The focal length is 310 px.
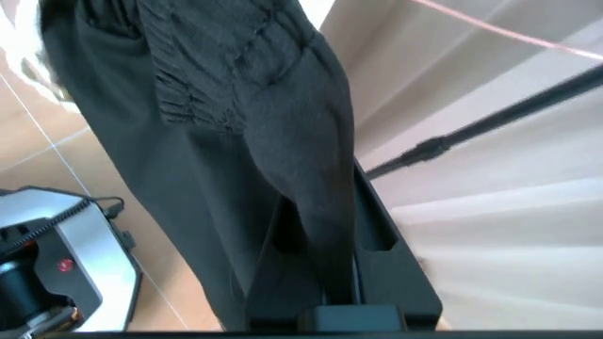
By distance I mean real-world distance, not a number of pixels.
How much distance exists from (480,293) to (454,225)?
1.007 ft

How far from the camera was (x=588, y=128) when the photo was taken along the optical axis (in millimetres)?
515

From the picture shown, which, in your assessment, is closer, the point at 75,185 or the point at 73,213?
the point at 73,213

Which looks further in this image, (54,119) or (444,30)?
(54,119)

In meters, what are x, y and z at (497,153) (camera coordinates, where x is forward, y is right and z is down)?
(0.684, 0.450, -0.035)

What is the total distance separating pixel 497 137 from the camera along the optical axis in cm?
67.9

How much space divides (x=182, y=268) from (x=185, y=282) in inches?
1.88

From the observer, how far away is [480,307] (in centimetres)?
104.6

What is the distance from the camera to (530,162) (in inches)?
24.32

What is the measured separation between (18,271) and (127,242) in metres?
0.248

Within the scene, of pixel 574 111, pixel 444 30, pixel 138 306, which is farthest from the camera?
pixel 138 306

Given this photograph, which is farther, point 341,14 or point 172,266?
point 172,266

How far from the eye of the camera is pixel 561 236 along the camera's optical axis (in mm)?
641

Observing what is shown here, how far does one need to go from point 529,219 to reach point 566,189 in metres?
0.124

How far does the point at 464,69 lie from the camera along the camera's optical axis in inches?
24.62

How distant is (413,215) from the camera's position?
102.3cm

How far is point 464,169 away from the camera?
77.5 cm

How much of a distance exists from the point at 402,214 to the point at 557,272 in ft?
1.442

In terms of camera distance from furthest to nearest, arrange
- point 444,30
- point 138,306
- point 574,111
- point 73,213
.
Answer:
point 138,306 > point 73,213 > point 444,30 > point 574,111

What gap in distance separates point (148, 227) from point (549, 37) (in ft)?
3.745

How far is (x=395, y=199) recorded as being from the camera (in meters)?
1.046

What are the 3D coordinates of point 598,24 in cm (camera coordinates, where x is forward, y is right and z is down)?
(42.9, 42.9, -20.6)

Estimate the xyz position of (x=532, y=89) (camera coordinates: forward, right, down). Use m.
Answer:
(0.524, 0.409, -0.137)
